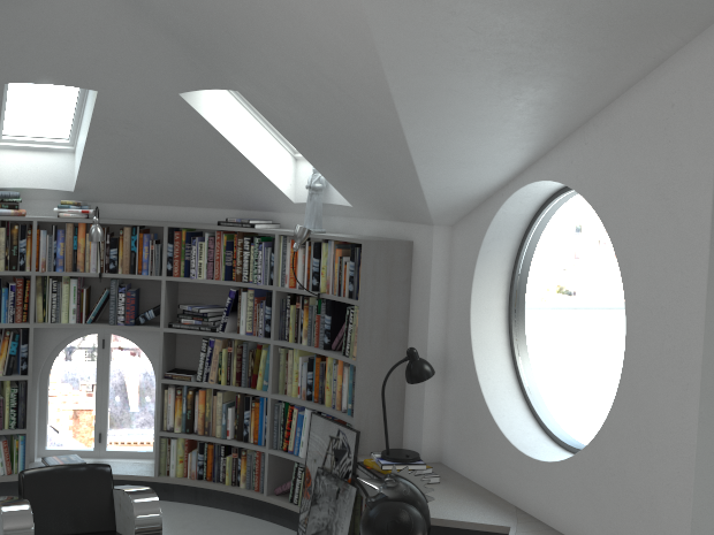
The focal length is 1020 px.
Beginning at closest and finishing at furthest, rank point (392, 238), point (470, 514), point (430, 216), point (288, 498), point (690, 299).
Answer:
point (690, 299) → point (470, 514) → point (430, 216) → point (392, 238) → point (288, 498)

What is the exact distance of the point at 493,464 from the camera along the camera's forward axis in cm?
581

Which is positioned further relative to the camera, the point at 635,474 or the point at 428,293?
the point at 428,293

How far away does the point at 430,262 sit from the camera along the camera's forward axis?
6.29 meters

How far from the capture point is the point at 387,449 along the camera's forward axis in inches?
236

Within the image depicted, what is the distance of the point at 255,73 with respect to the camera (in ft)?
18.0

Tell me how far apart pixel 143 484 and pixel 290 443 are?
1280 millimetres

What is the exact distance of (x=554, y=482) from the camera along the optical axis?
17.2 ft

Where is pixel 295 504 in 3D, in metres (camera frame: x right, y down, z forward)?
(-0.43, 1.63, 7.07)

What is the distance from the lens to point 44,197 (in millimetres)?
7588

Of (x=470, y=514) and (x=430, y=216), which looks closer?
(x=470, y=514)

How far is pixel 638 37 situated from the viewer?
167 inches

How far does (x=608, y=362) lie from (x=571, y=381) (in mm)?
930

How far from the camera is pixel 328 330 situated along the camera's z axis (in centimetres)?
683

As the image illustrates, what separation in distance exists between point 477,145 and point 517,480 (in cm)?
184

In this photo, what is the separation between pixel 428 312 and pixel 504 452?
1.03 metres

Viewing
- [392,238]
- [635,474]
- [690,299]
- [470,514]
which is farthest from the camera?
[392,238]

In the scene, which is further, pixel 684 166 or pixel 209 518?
pixel 209 518

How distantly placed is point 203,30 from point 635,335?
2.68 meters

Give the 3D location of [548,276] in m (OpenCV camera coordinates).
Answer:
(6.06, 0.29, 32.37)

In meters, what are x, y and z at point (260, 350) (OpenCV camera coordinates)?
(-0.69, 0.59, 7.28)

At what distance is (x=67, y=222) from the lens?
25.1 feet

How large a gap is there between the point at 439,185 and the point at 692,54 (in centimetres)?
168
